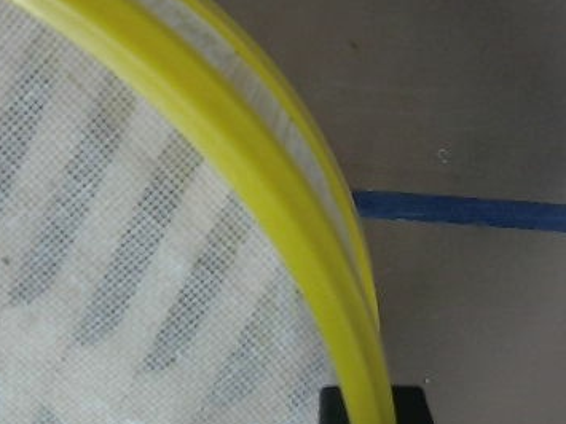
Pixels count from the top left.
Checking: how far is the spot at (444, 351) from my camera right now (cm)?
27.6 centimetres
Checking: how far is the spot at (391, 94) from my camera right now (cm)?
25.2 centimetres
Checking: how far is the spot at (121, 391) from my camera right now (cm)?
16.2 centimetres
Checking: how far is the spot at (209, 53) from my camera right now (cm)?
11.3 centimetres
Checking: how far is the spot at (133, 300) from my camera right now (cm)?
15.5 centimetres
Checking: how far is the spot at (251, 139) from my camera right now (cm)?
10.6 centimetres
